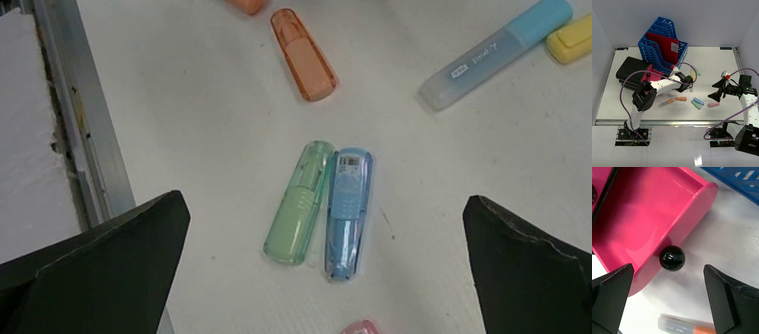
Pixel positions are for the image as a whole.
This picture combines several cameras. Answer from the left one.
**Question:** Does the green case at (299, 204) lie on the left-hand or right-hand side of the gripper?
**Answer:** Left

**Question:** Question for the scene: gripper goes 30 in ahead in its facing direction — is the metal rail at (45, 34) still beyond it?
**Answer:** No

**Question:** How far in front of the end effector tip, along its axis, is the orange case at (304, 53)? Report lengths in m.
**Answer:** 0.203 m

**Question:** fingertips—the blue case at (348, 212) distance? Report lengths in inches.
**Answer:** 6.3 in

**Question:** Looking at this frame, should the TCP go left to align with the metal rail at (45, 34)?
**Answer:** Yes

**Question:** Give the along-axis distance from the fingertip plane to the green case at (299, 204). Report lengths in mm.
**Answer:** 93 mm

